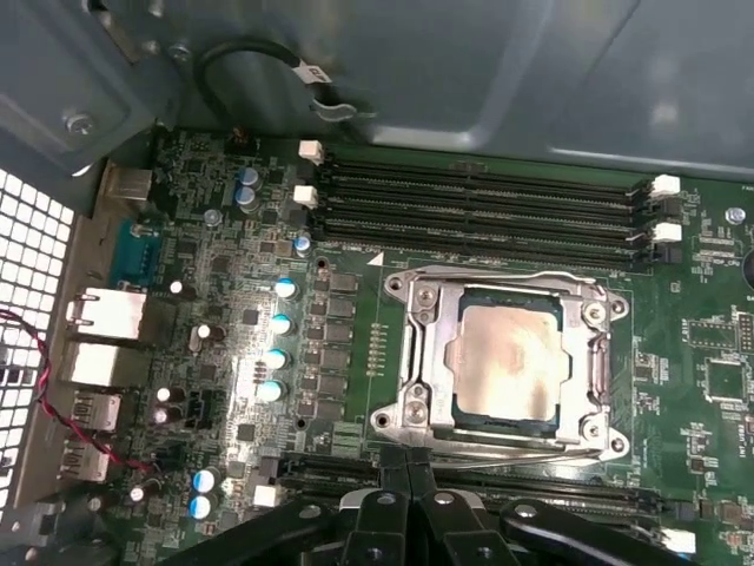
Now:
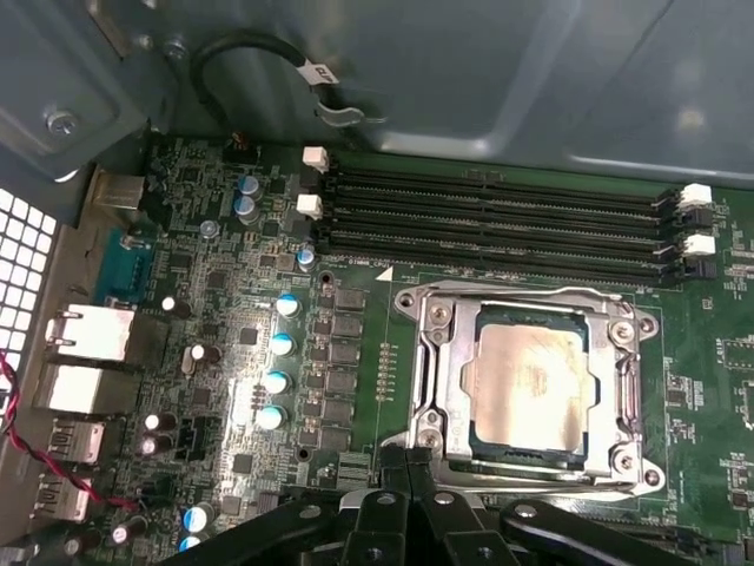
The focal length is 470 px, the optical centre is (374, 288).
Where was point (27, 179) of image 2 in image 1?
[48, 175]
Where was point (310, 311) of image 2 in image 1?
[307, 294]
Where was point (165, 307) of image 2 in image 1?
[173, 290]
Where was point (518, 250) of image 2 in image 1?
[500, 237]
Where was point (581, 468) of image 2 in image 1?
[553, 436]
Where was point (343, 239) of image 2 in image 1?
[337, 227]
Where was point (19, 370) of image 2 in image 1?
[47, 347]
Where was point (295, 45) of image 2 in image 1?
[290, 48]
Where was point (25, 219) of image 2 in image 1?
[46, 211]
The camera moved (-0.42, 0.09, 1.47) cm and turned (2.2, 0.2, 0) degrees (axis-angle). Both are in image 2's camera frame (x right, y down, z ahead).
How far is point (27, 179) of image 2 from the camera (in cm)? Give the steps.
Same point in image 1: (48, 175)
Lens distortion: small
Without the rotation = (48, 175) rotated by (-2.2, -0.2, 0) degrees = (48, 194)
Shift in x = 48 - 27 = 21 px
Pixels from centre = 48 - 374 = -326 px
Depth = (focal length * move right - pixels from centre * move ahead) / shift = (470 * (-0.42) - (-326) * 1.47) / 21 = (-197.4 - (-479.22)) / 21 = 281.82 / 21 = 13.4 cm
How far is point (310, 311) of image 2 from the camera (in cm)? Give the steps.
Same point in image 1: (307, 294)
Lens distortion: small
Without the rotation = (307, 294) rotated by (-2.2, -0.2, 0) degrees = (305, 312)
Shift in x = 305 - 310 = -5 px, too small to triangulate
Estimated depth: about 18.1 cm
